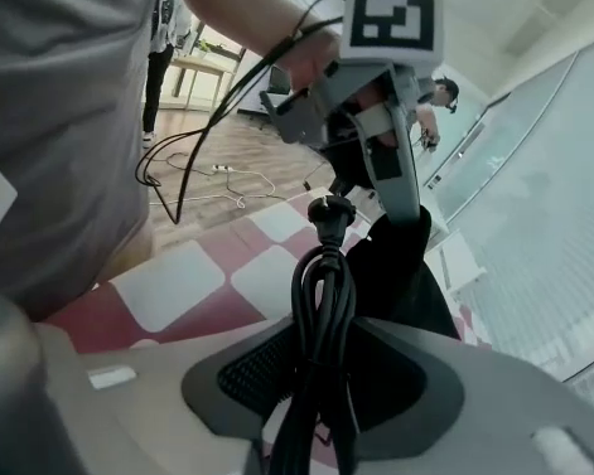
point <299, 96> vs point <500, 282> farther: Point <500, 282>
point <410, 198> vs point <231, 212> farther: Point <231, 212>
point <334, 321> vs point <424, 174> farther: Point <424, 174>
